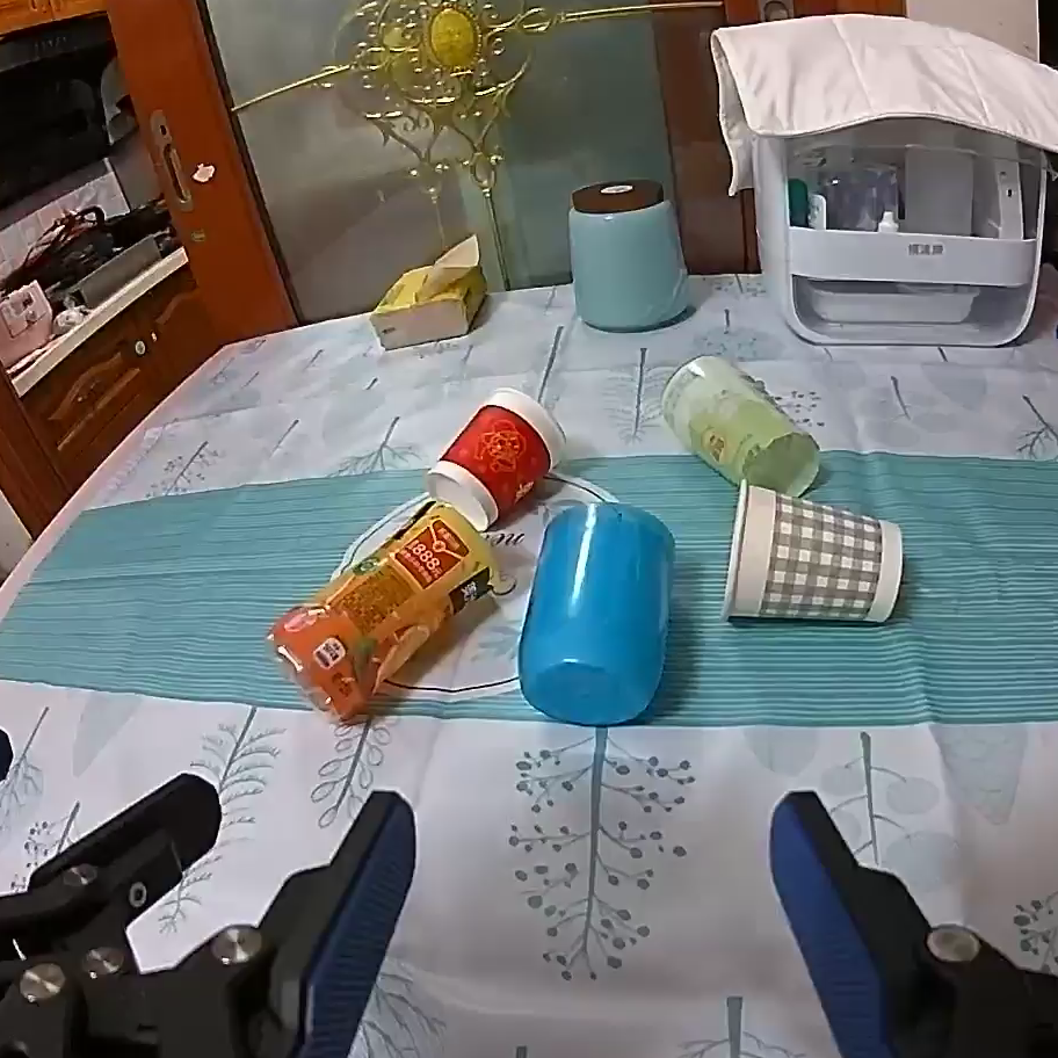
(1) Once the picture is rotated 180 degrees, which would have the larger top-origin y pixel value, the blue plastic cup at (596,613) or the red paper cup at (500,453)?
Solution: The red paper cup
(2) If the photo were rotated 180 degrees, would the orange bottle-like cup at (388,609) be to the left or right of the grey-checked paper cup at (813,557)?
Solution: Right
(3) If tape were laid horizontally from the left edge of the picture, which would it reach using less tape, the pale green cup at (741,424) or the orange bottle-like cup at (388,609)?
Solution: The orange bottle-like cup
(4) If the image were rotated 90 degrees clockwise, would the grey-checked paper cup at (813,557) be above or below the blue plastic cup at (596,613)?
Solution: Below
